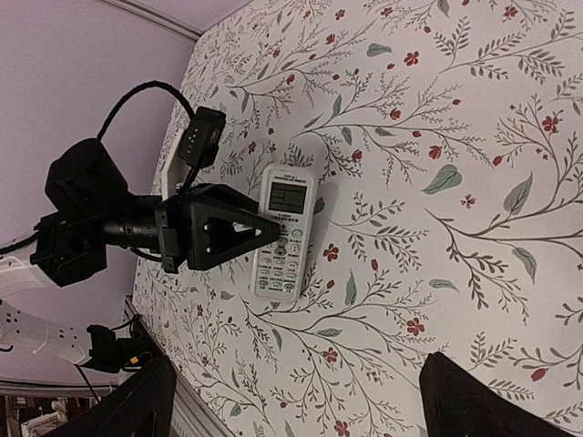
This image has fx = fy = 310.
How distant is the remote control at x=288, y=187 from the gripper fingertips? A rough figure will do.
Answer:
approx 193 mm
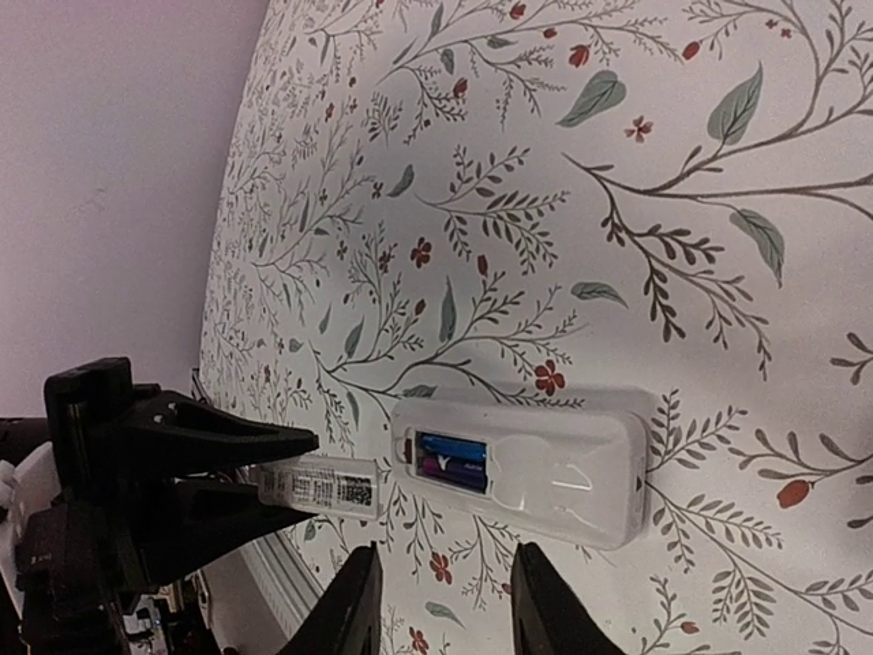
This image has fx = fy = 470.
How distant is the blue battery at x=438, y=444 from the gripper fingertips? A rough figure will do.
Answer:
approx 106 mm
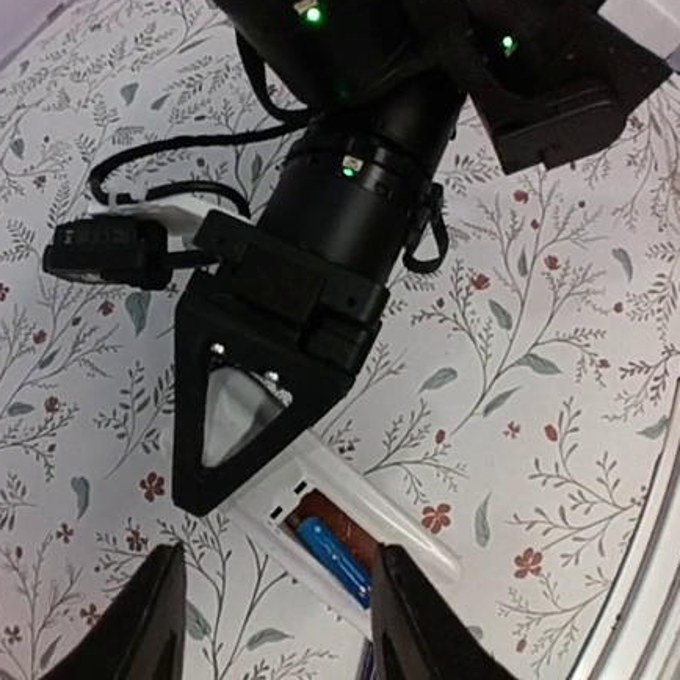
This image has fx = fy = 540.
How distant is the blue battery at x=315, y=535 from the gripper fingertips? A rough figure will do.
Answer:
approx 104 mm
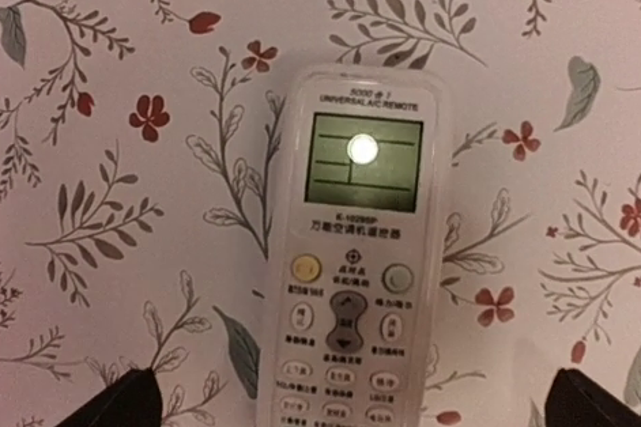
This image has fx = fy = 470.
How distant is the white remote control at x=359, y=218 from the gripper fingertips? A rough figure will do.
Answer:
approx 51 mm
